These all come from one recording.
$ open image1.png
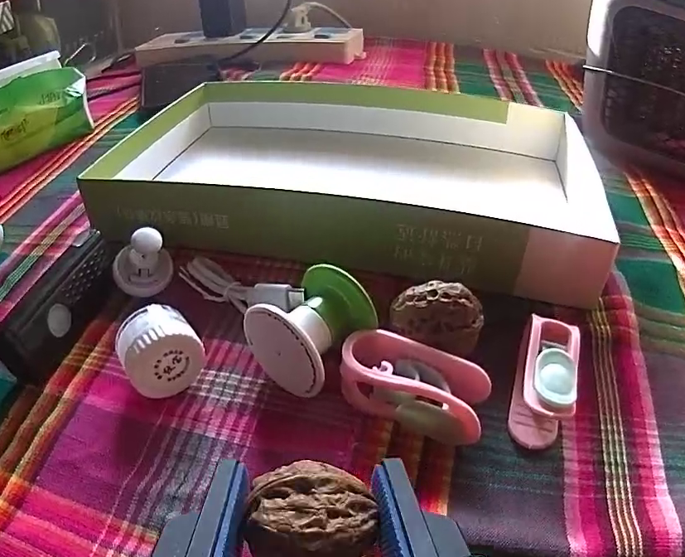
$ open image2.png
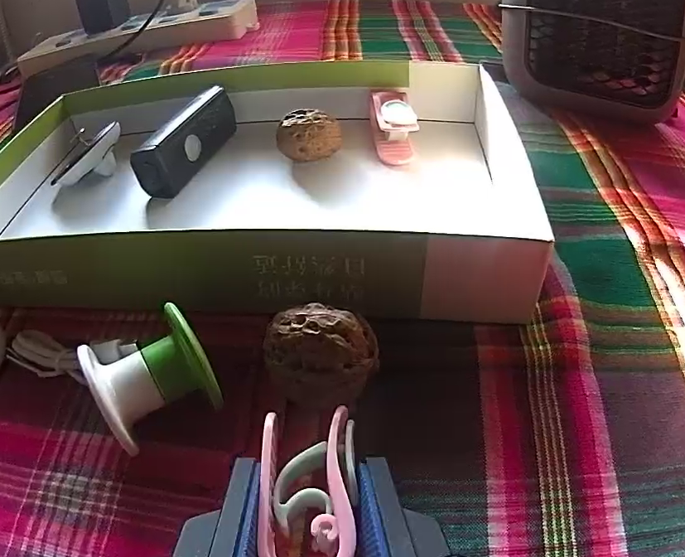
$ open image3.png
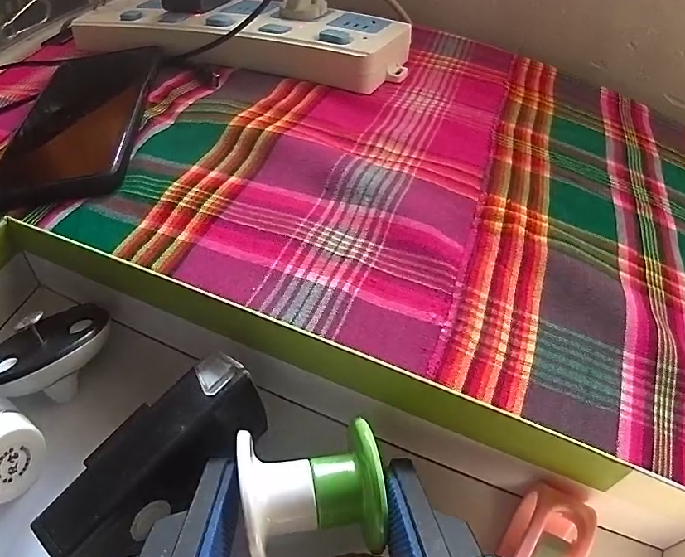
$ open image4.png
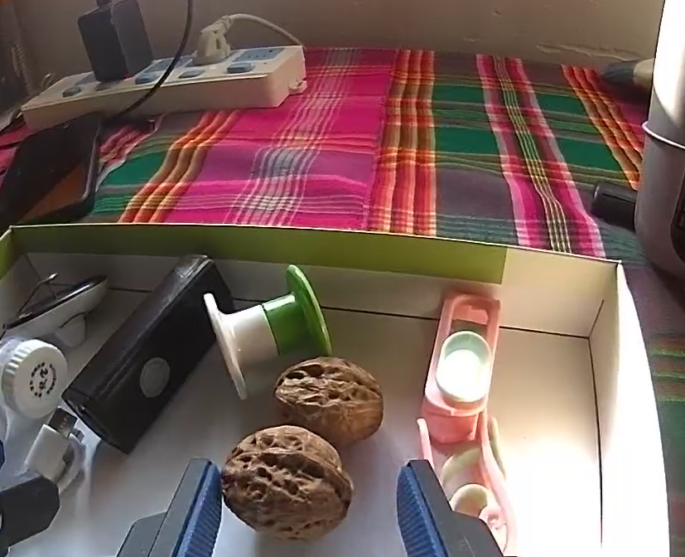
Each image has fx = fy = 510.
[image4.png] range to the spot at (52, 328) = 16.3 cm
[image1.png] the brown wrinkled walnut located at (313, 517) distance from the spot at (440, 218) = 12.5 cm
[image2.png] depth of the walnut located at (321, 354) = 12.7 cm
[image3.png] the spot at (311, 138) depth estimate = 24.1 cm
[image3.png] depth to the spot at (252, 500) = 9.4 cm
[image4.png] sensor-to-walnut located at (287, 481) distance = 10.6 cm
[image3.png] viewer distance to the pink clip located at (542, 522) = 10.4 cm
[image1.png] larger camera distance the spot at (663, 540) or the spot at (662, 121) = The spot at (662, 121)
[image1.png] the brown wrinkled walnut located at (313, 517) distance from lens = 9.5 cm
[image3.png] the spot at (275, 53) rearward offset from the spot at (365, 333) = 11.9 cm
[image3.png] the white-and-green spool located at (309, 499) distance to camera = 10.1 cm
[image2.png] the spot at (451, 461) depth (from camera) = 12.8 cm
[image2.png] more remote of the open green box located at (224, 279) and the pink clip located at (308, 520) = The open green box
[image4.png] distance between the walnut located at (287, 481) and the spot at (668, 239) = 16.6 cm
